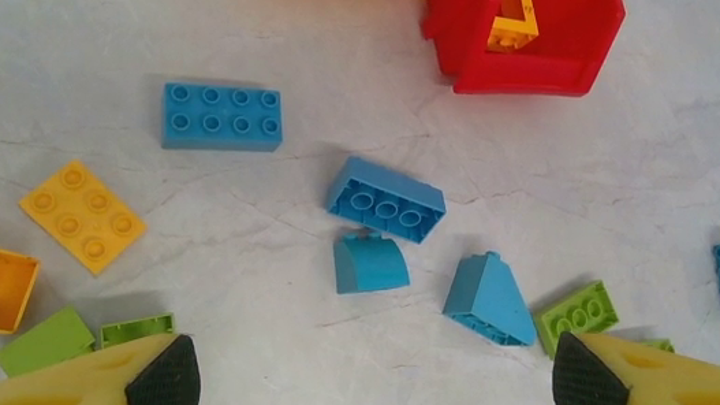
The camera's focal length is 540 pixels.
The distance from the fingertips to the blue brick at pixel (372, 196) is 21.5 cm.
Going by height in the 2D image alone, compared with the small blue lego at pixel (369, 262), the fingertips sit lower.
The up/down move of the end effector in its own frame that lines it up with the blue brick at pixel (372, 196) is 8.1 cm down.
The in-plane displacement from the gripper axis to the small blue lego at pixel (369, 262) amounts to 0.2 cm left and 10.7 cm down.
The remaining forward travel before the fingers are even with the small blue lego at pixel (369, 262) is 17.2 cm.
